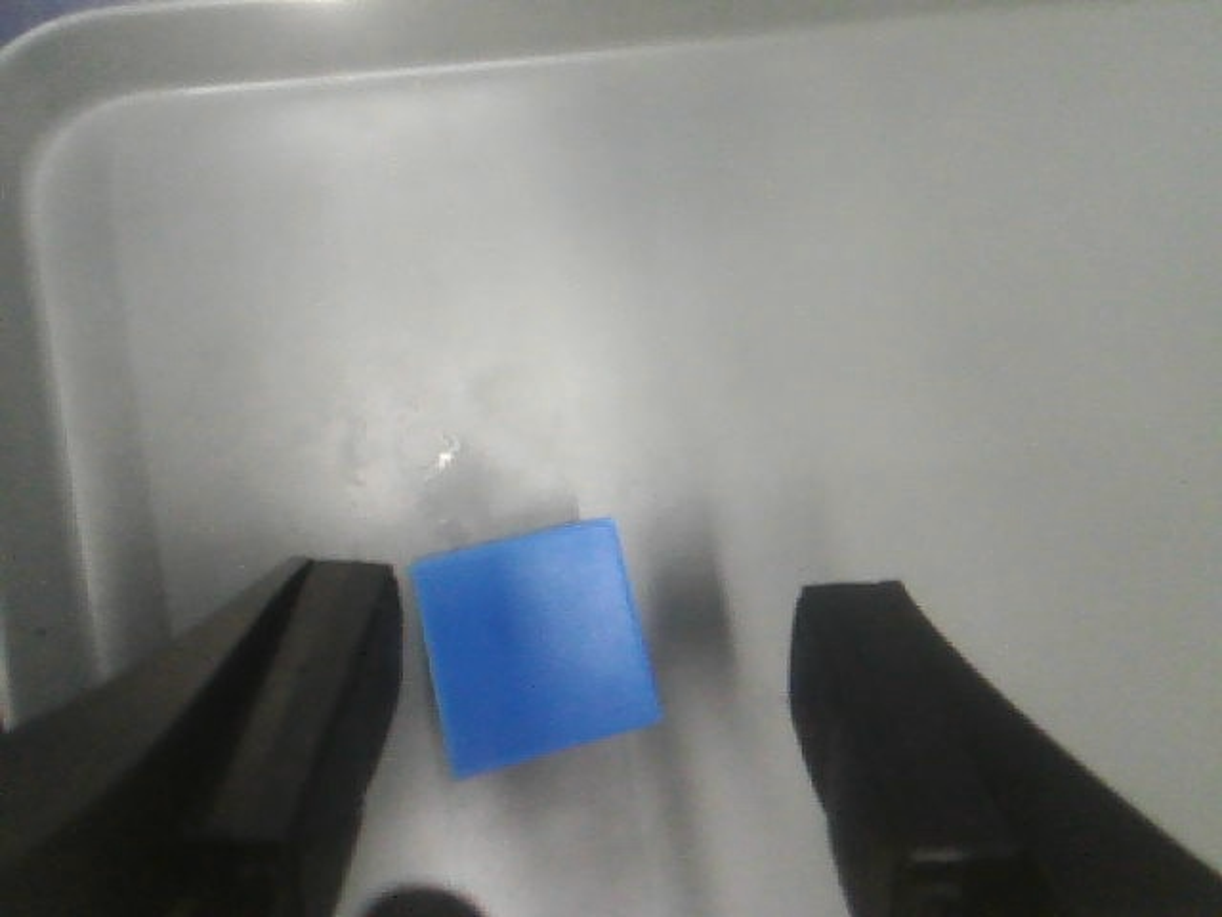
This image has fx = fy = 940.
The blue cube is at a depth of 6 inches.
